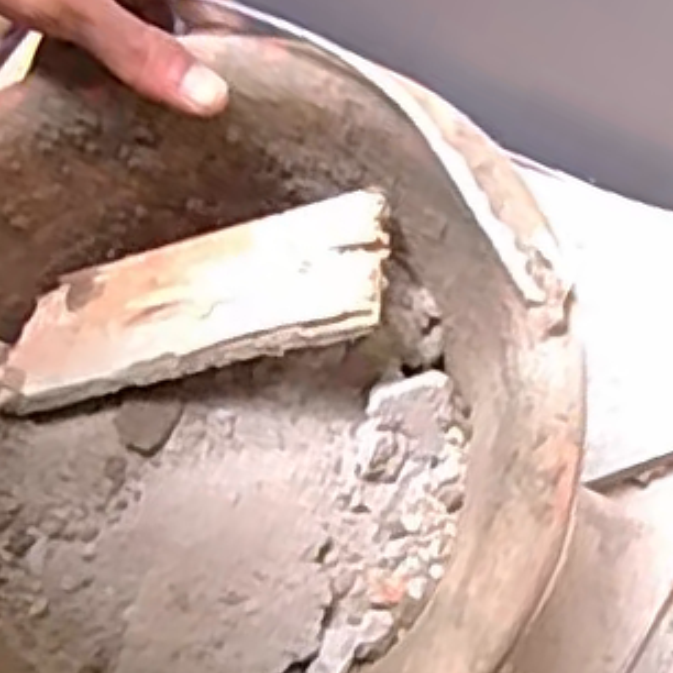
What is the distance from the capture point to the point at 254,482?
1.374 feet

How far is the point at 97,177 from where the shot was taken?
0.447 m

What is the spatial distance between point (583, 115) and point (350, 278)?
337 mm

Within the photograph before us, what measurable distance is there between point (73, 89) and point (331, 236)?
0.100m

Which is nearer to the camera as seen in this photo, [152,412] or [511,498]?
[511,498]

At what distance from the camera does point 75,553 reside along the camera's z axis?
1.415 ft

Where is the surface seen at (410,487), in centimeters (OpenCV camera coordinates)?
(2.6, 5.3, 42.9)

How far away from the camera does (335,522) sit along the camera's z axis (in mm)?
428

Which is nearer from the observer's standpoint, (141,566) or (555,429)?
(555,429)

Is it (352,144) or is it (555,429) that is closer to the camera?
(555,429)

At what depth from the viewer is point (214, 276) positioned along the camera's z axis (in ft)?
1.391

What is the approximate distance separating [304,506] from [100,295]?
0.106 m

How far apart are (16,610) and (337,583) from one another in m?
0.114

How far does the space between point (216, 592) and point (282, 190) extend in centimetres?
14.6

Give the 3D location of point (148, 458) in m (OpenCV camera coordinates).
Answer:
(-0.066, 0.043, 0.431)

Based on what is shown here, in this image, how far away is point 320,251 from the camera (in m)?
0.413

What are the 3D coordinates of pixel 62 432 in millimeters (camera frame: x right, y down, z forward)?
(-97, 34, 439)

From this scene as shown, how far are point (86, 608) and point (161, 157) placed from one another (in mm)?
160

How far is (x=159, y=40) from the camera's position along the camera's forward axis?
401 millimetres

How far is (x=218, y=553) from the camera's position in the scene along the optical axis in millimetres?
412

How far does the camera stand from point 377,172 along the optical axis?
42.5 cm
